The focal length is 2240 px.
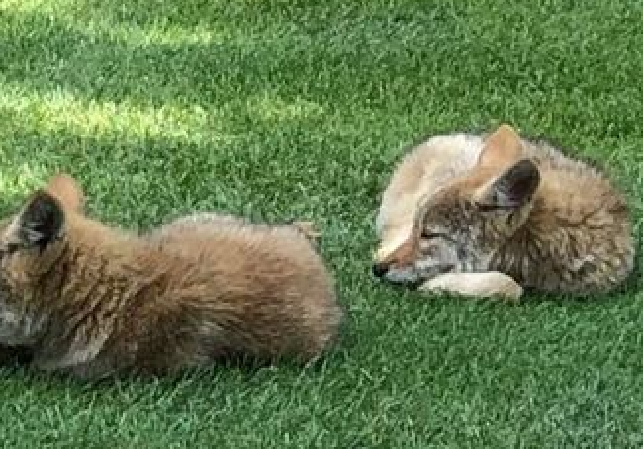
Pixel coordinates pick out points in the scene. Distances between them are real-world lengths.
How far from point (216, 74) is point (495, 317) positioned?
274 centimetres

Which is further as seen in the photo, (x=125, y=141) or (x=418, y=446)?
(x=125, y=141)

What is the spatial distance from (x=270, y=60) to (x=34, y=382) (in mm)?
3557

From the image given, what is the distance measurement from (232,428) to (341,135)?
2872 mm

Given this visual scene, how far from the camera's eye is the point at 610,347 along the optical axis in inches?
243

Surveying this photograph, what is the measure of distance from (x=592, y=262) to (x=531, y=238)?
0.62 feet

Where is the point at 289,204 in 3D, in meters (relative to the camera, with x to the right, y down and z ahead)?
(-0.11, -0.07, 7.43)

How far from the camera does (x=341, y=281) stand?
666cm

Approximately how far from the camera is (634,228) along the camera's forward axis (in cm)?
715

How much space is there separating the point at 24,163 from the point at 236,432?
245 centimetres

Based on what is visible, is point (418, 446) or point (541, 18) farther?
point (541, 18)

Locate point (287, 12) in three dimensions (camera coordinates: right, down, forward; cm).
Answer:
(-15, -92, 977)

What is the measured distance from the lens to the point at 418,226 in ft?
21.8

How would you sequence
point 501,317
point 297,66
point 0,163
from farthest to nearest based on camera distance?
point 297,66, point 0,163, point 501,317

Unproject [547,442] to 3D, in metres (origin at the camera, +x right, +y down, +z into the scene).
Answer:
(0.54, 0.53, 5.44)

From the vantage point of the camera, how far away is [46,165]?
7570 mm

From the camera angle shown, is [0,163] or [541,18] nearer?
[0,163]

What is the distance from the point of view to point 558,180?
684 cm

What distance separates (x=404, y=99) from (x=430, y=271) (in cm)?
219

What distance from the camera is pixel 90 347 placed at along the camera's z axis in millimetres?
5654

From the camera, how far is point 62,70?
878 cm

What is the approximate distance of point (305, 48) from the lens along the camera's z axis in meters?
9.24

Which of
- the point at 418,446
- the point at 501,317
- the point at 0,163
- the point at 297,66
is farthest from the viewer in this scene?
the point at 297,66
